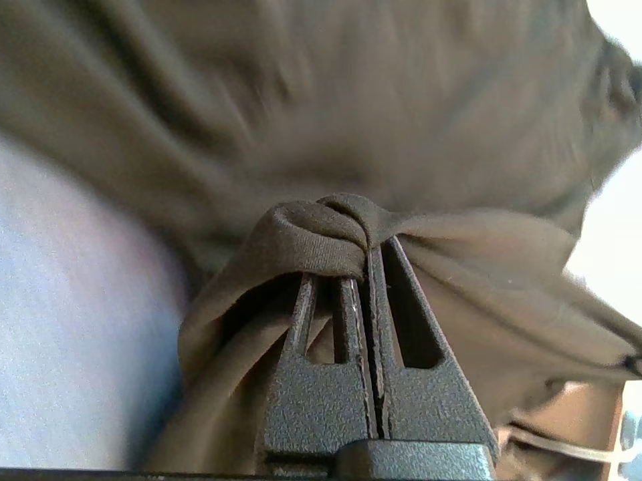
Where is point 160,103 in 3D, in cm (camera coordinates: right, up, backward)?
(-6.2, 5.2, -16.6)

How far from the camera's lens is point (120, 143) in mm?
157

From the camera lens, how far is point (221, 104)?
181 millimetres

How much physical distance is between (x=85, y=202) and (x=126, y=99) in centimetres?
4.0

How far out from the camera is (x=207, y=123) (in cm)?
17.7

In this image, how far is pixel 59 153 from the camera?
14.8cm

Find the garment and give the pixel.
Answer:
[315, 234]

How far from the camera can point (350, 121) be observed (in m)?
0.225

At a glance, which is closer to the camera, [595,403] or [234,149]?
[234,149]

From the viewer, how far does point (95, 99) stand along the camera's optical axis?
14.7 centimetres

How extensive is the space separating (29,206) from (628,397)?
54.72 inches

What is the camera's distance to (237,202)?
18.7 centimetres

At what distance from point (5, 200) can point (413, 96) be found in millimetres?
206

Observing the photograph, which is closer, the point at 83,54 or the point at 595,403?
the point at 83,54

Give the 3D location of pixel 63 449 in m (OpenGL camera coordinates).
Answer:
(-0.102, -0.082, -0.168)

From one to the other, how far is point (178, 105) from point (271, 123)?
44 mm

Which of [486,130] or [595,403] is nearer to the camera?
[486,130]

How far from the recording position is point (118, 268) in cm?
16.8
